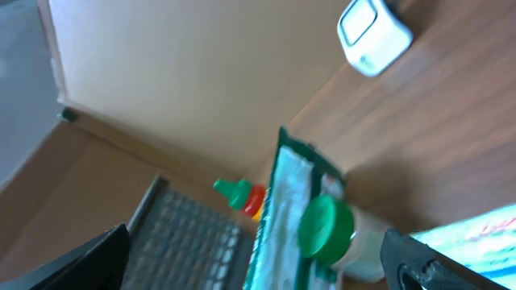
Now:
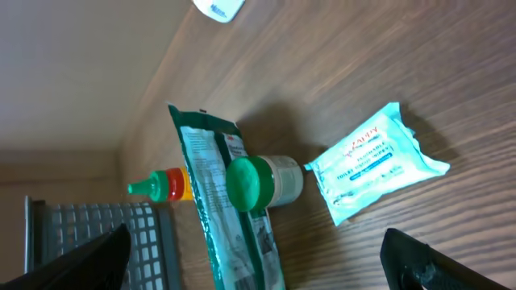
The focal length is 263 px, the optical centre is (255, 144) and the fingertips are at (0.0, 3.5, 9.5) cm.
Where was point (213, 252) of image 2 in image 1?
[251, 277]
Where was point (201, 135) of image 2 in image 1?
[297, 163]
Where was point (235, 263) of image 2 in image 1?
out of view
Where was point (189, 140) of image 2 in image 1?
[284, 162]
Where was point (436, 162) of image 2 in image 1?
out of view
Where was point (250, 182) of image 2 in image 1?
[323, 225]
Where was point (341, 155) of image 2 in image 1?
[460, 239]
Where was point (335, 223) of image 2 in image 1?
out of view
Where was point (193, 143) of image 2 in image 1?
[286, 167]
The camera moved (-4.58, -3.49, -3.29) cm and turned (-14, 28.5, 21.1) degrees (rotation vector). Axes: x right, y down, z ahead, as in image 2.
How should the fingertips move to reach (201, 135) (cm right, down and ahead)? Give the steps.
Match in image 1: (297, 163)
Lens distortion: small
With the camera's turn undone = (297, 163) rotated by (14, -28.5, -21.1) degrees = (156, 106)
Parallax in x = 156 - 201 = -45 px
Pixels from centre = 156 - 255 = -99 px
Depth = (focal length * move right - pixels from centre * move ahead) / parallax = (263 * (-4.58) - (-99) * (-3.29)) / (-45) = (-1204.54 - 325.71) / (-45) = -1530.25 / (-45) = 34.0 cm
Right of the camera = (x - centre x) * depth / focal length = (201 - 255) * 34.0 / 263 = -7.0 cm
Down from the camera = (y - centre y) * depth / focal length = (135 - 144) * 34.0 / 263 = -1.2 cm
Offset = (right, down, depth) - fingertips = (-7.0, -1.2, 34.0) - (0.0, 3.5, 9.5) = (-7.0, -4.7, 24.5) cm
Is that point where the fingertips would close? no
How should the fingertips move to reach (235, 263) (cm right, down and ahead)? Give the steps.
Match in image 1: out of view, so can't triangulate
Estimated depth: about 29.5 cm
Right of the camera: about -2.3 cm
Down from the camera: about 13.6 cm
Offset = (right, down, depth) - fingertips = (-2.3, 13.6, 29.5) - (0.0, 3.5, 9.5) = (-2.3, 10.1, 20.0) cm
Is that point where the fingertips would close? no
